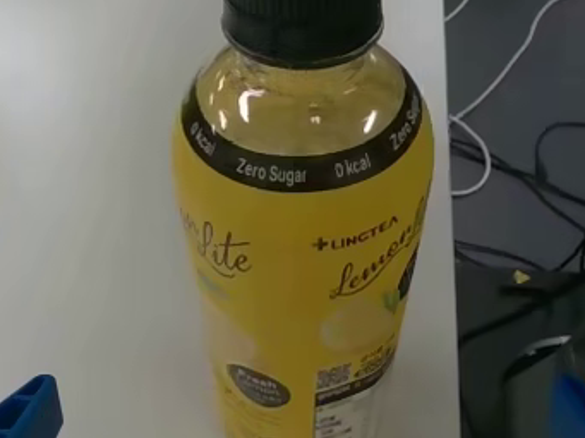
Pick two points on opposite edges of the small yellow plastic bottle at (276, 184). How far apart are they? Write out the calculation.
Physical size ≈ 5.7 cm
Edges: (175, 184), (429, 184)
Size in pixels = 429 - 175 = 254 px
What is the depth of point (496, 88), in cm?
158.4
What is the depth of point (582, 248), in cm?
124.7
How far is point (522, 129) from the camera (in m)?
1.483
